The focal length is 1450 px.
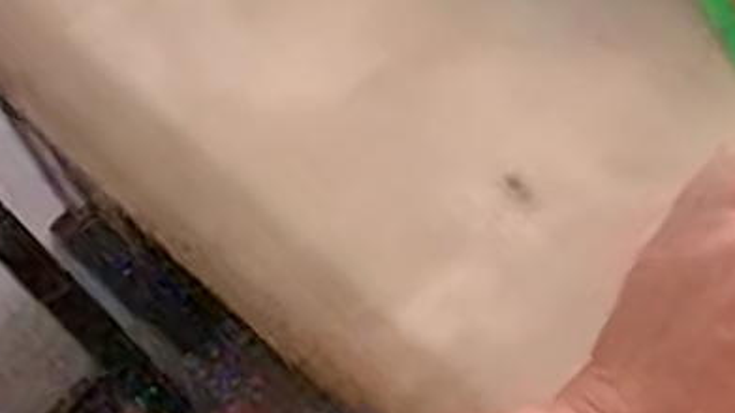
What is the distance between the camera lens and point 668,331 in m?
0.346

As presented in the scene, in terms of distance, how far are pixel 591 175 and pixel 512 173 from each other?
0.084 feet

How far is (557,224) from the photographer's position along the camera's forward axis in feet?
1.499

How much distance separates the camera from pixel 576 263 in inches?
17.71

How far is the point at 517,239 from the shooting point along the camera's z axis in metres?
0.457

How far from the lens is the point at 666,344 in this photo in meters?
0.345

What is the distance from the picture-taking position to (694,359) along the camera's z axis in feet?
1.119

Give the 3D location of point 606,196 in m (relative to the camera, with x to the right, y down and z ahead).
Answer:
(0.076, -0.003, 0.458)

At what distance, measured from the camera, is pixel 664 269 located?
0.356 m

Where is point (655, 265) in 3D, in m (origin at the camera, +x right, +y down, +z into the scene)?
(0.072, 0.015, 0.359)

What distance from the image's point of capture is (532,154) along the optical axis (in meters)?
0.471

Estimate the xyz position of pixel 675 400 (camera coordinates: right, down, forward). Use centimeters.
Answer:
(7.3, 4.6, 34.0)

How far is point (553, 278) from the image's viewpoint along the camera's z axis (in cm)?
45.0
